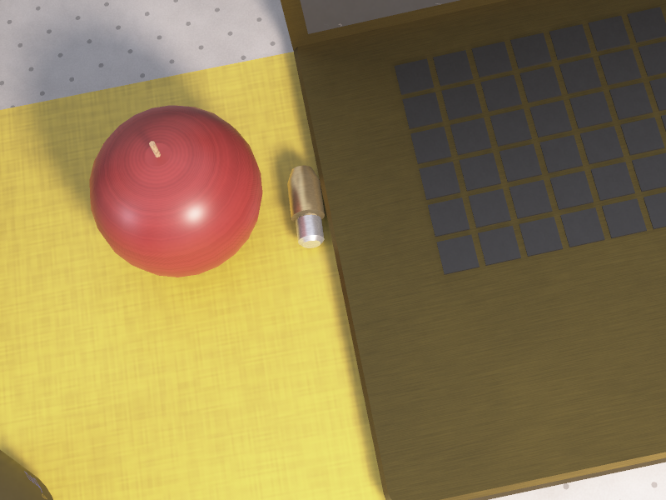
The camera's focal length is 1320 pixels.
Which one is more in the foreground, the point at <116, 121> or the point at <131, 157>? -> The point at <131, 157>.
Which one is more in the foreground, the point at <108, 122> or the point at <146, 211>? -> The point at <146, 211>.
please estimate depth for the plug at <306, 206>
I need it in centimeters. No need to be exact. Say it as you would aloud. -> Sixty-one centimetres.
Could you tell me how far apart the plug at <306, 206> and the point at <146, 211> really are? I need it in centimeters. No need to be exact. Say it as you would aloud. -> Eight centimetres.
